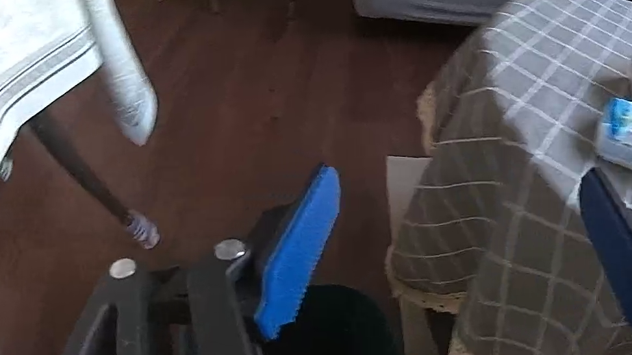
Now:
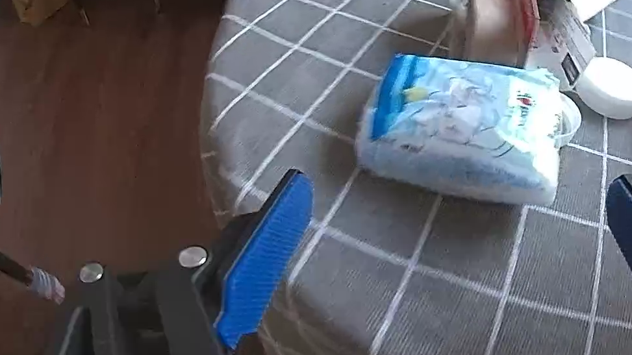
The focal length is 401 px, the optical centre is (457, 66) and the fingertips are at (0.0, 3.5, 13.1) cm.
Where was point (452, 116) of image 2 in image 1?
out of view
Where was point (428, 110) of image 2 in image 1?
out of view
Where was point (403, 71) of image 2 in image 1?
[618, 106]
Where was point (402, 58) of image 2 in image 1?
[615, 99]
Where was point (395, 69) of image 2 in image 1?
[615, 104]
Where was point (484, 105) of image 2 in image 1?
out of view
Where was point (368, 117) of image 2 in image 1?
[604, 127]
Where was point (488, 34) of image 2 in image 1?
out of view
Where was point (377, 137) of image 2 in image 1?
[611, 138]
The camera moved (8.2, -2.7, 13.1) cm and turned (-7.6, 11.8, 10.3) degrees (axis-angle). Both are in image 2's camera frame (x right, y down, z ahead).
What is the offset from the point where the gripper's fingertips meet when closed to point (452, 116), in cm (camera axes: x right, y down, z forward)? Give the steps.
Match in image 1: out of view, so can't triangulate
Depth by eye ≈ 14.2 cm
Right of the camera = (x − centre x) × depth / focal length = (452 − 457) × 14.2 / 401 = -0.2 cm
Down from the camera = (y − centre y) × depth / focal length = (116 − 66) × 14.2 / 401 = 1.8 cm
Offset = (right, down, depth) − fingertips = (-0.2, 1.8, 14.2) − (0.0, 3.5, 13.1) = (-0.2, -1.7, 1.1) cm
Would the fingertips close on that exact spot? no
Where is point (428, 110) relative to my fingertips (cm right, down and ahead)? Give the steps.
Match in image 1: out of view, so can't triangulate
Depth by eye ≈ 14.5 cm
Right of the camera = (x − centre x) × depth / focal length = (428 − 457) × 14.5 / 401 = -1.0 cm
Down from the camera = (y − centre y) × depth / focal length = (110 − 66) × 14.5 / 401 = 1.6 cm
Offset = (right, down, depth) − fingertips = (-1.0, 1.6, 14.5) − (0.0, 3.5, 13.1) = (-1.0, -1.9, 1.4) cm
Would the fingertips close on that exact spot? no
